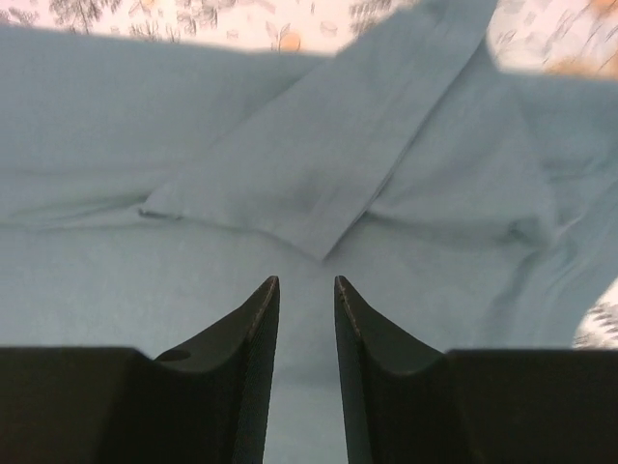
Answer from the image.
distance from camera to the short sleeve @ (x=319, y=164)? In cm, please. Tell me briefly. The camera sees the short sleeve @ (x=319, y=164) at a depth of 22.8 cm.
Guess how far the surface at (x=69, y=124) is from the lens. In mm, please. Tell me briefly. The surface at (x=69, y=124) has a depth from the camera of 246 mm.
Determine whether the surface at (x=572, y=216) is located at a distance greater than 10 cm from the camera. yep
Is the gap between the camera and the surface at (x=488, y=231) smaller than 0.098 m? nope
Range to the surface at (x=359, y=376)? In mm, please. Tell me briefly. Seen from the camera, the surface at (x=359, y=376) lies at a depth of 71 mm.
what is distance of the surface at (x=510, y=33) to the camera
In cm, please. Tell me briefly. From the lens, the surface at (x=510, y=33) is about 20.2 cm away.
